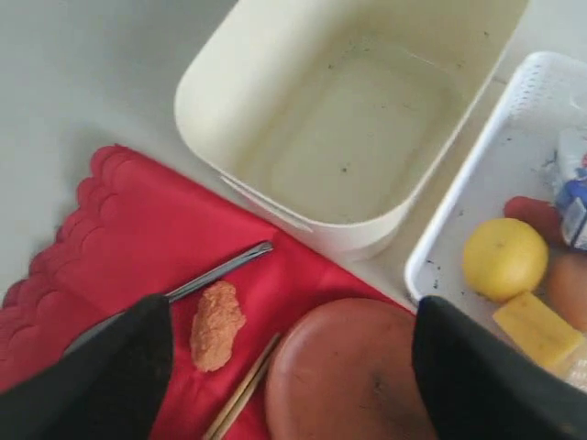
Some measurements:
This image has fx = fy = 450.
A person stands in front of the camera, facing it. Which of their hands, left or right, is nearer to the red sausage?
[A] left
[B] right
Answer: A
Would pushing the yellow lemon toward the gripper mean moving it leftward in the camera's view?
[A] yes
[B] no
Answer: A
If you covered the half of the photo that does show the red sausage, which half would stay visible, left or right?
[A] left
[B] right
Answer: A
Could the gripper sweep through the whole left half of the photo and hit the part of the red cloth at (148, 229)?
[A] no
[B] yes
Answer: B
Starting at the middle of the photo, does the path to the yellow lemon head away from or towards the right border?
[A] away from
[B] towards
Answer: B
